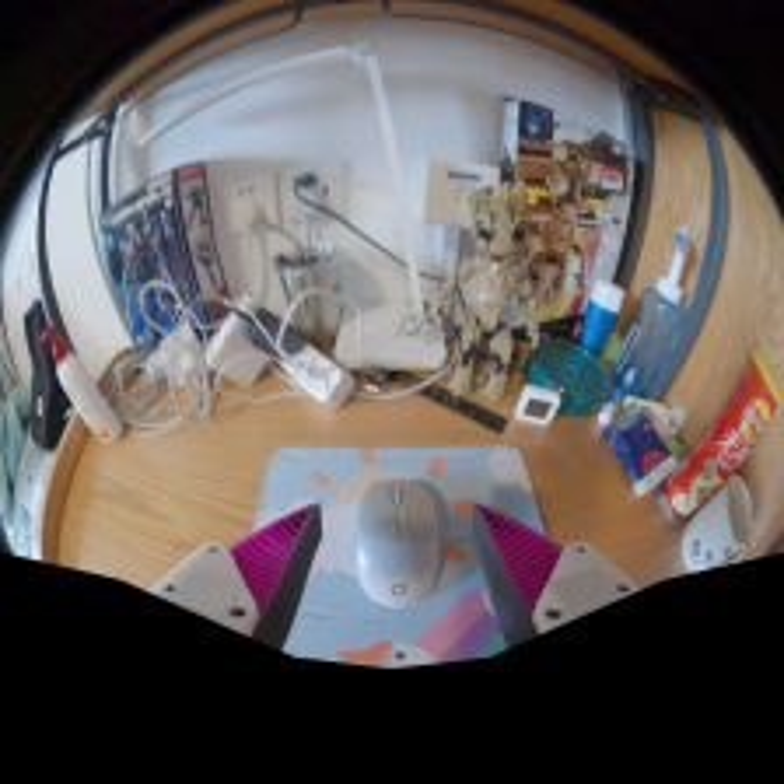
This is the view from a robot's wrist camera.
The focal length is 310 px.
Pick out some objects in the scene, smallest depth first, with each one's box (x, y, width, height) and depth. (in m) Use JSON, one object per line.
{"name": "blue mouse pad", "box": [256, 444, 286, 221], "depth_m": 0.183}
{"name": "white computer mouse", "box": [357, 480, 87, 129], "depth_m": 0.187}
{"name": "blue small box", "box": [602, 406, 77, 91], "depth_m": 0.270}
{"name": "small white digital clock", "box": [514, 385, 46, 39], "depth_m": 0.311}
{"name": "white power strip", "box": [284, 346, 70, 64], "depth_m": 0.327}
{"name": "teal glass bowl", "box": [525, 340, 87, 76], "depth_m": 0.338}
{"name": "white desk lamp", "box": [140, 42, 304, 326], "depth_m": 0.396}

